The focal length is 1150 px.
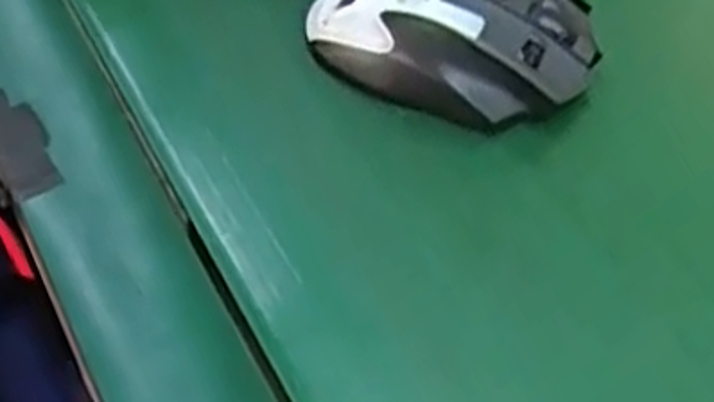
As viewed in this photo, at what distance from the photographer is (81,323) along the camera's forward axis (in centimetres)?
38.0

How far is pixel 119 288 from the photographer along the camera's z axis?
38.8 cm

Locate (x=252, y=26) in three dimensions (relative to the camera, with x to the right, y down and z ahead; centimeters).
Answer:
(-5.3, -8.8, 58.2)

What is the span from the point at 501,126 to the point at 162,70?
9.13 inches

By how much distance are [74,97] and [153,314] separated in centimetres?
12.5

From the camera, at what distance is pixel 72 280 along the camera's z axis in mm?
391

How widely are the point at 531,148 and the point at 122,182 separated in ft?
0.532

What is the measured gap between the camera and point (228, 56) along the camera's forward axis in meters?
0.597

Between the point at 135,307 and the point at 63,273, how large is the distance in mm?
31

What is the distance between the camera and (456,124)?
1.519 ft

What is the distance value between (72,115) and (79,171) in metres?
0.042

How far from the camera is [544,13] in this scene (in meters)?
0.455

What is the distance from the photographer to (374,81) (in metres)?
0.467

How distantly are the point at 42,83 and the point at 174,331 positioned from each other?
5.93 inches

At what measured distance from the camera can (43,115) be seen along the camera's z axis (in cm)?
46.5

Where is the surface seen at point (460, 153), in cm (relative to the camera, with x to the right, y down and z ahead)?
(4.2, -1.9, 47.2)

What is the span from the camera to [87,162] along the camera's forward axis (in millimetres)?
434

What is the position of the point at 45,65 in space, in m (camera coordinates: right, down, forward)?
(-0.131, -0.057, 0.481)
